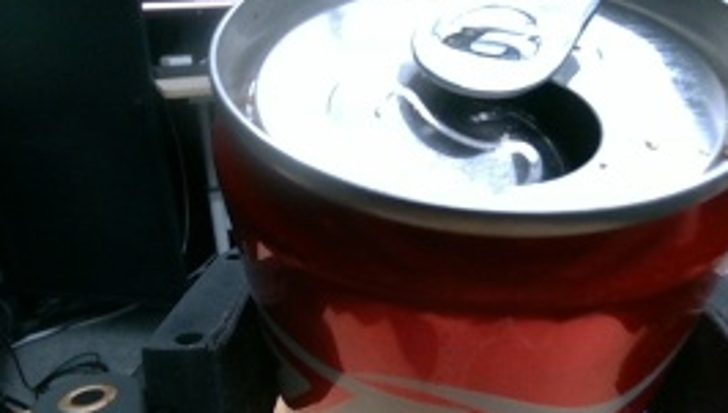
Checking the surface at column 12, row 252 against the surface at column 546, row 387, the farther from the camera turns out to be the surface at column 12, row 252.
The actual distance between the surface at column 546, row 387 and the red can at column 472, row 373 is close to 9 millimeters.
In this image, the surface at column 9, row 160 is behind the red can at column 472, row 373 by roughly 1467 millimeters.
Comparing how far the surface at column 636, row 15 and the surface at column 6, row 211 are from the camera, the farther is the surface at column 6, row 211.
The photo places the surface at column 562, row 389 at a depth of 62 millimeters.
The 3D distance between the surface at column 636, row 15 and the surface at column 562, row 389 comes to 58 millimeters.
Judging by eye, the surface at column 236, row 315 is 79 millimeters from the camera.
